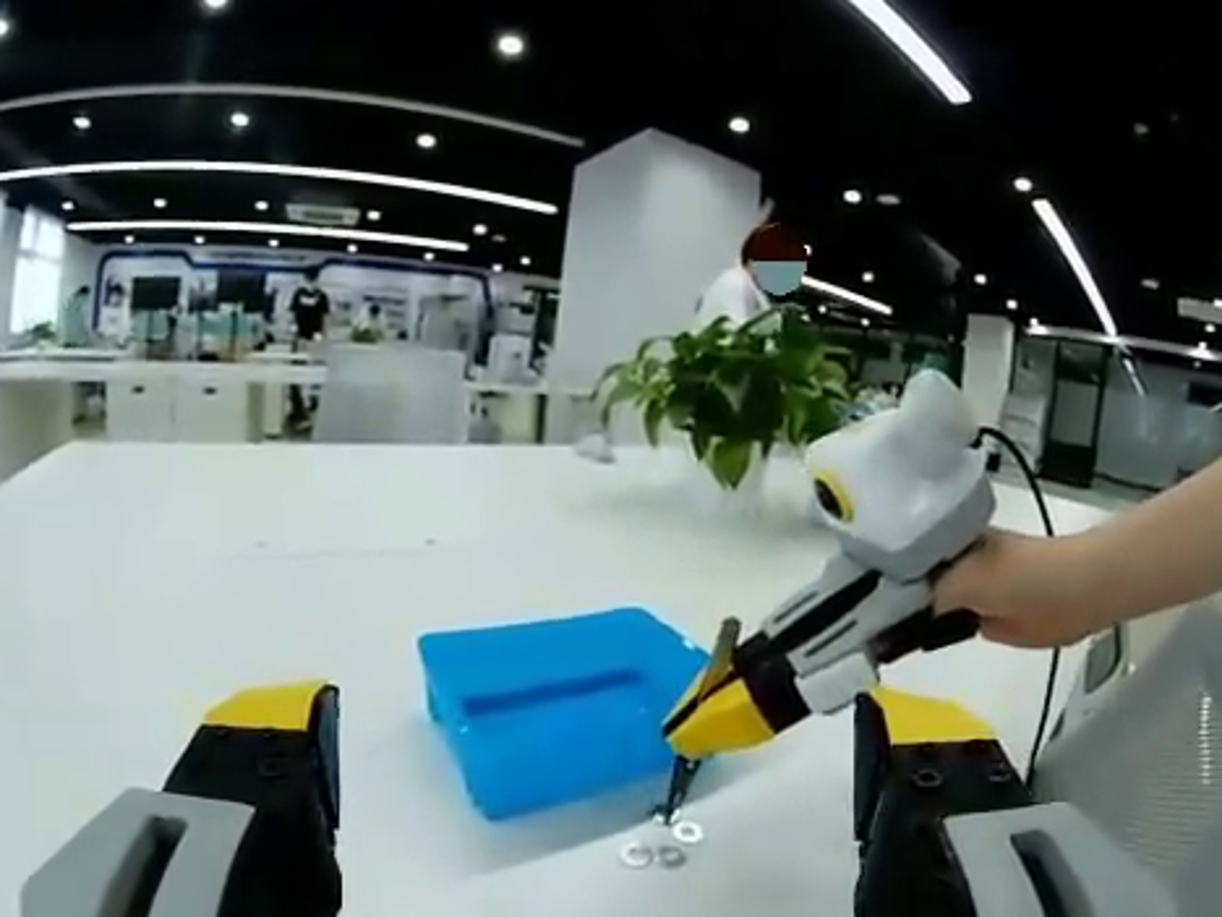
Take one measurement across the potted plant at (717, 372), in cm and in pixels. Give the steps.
Actual span ≈ 22.9 cm
Endpoints: (690, 326), (765, 455)
Span in the image = sqrt((765 - 690)^2 + (455 - 326)^2) = 149 px
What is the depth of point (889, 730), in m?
0.082
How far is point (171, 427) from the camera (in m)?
1.957
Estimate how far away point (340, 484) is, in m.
0.790
